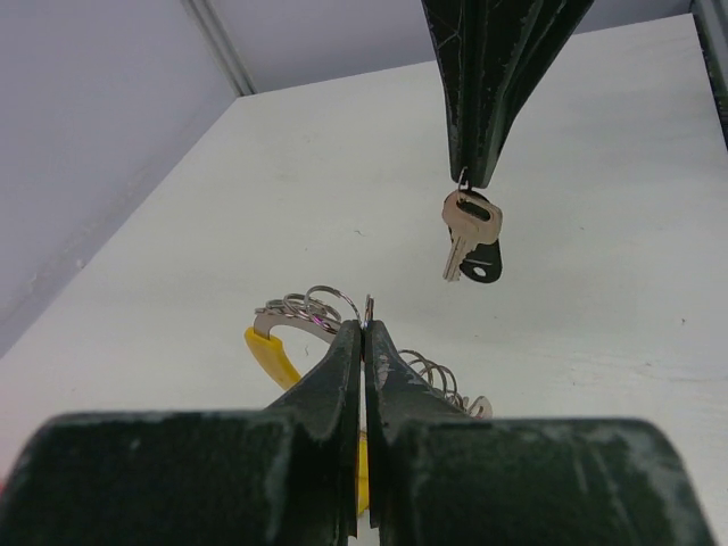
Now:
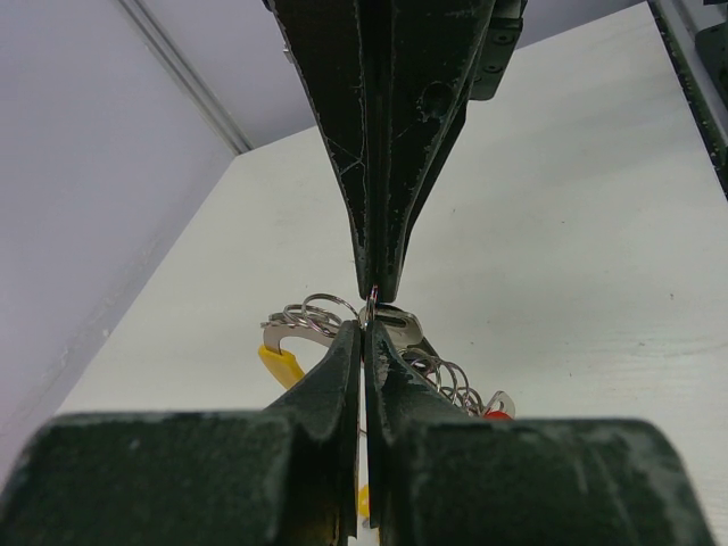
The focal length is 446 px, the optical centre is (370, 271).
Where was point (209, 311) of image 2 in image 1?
[197, 258]
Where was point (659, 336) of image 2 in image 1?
[666, 358]
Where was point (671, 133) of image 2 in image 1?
[702, 156]
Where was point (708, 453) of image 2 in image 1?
[702, 480]
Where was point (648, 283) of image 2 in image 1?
[662, 305]
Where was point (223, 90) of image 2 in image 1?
[234, 23]
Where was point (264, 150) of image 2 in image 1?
[270, 96]
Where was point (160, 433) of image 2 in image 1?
on the gripper
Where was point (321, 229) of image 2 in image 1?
[326, 191]
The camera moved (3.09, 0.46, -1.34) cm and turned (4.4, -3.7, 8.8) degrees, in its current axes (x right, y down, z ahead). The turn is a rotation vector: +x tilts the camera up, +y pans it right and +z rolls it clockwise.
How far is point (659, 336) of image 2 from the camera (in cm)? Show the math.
Match in image 1: (666, 358)
Lens distortion: small
With the camera's turn undone = (666, 358) rotated by (-4.4, 3.7, -8.8) degrees = (728, 347)
Disparity in x = 728 - 659 = 69 px
Pixels from centre = 728 - 370 = 358 px
Depth = (focal length × move right - pixels from centre × move ahead) / disparity = (446 × 3.09 - 358 × (-1.34)) / 69 = (1378.14 - (-479.72)) / 69 = 1857.86 / 69 = 26.9 cm
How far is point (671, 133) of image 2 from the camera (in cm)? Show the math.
Match in image 1: (702, 156)
Lens distortion: small
With the camera's turn undone = (702, 156) rotated by (-4.4, 3.7, -8.8) degrees = (721, 134)
Disparity in x = 721 - 671 = 50 px
Pixels from centre = 721 - 370 = 351 px
Depth = (focal length × move right - pixels from centre × move ahead) / disparity = (446 × 3.09 - 351 × (-1.34)) / 50 = (1378.14 - (-470.34)) / 50 = 1848.48 / 50 = 37.0 cm
